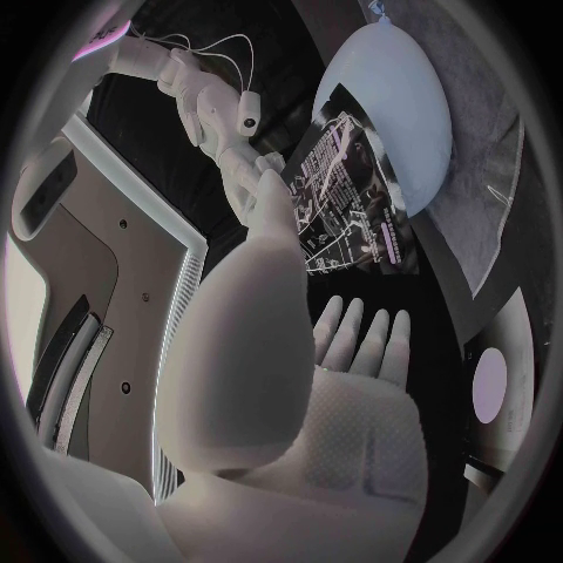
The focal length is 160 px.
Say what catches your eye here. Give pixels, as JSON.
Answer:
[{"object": "packet", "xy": [352, 205]}, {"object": "balloon", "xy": [399, 100]}]

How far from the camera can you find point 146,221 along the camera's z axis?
103.5 centimetres

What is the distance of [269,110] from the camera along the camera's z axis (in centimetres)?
79.5

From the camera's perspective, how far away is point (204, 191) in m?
1.164

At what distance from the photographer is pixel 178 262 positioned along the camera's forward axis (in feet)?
4.080

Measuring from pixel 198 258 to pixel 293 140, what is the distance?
1.167m

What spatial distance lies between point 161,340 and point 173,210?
94.8cm

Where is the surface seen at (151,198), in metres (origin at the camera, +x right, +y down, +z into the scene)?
(-1.194, -0.615, 1.082)

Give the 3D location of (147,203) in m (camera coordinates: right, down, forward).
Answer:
(-1.211, -0.569, 1.046)

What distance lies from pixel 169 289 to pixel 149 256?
28.3 centimetres

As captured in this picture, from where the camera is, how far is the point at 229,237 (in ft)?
4.285

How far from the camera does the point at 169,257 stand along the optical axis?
1179mm

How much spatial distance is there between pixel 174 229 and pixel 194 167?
505 mm

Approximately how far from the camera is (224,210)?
1308mm

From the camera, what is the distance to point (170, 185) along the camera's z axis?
1.102 metres
